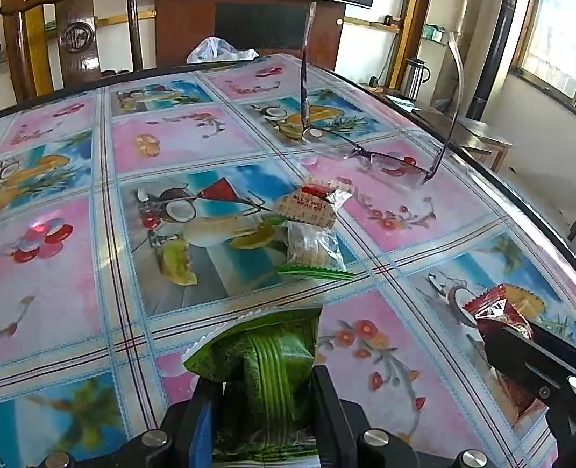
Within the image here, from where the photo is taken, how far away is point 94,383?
0.117m

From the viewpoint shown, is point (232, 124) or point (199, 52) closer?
point (232, 124)

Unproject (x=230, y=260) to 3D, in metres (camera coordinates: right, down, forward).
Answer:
(-0.032, 0.015, 0.185)

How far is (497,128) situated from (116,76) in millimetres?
3012

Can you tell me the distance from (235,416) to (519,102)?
10.387 feet

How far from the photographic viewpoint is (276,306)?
166 millimetres

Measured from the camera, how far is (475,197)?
0.270 metres

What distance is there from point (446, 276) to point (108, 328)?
0.204 metres

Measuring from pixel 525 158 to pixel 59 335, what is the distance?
3191 millimetres

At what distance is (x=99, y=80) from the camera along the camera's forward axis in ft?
1.499

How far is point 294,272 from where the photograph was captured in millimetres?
167

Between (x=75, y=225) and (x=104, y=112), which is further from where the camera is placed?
(x=104, y=112)

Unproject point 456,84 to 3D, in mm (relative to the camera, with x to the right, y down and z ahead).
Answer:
(1433, -1327, 2370)

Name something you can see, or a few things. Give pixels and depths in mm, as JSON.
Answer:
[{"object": "green pack", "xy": [264, 373], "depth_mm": 93}]

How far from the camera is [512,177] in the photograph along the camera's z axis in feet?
7.816

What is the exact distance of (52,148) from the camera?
274 millimetres

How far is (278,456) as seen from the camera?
96 millimetres

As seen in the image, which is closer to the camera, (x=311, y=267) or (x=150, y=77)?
(x=311, y=267)
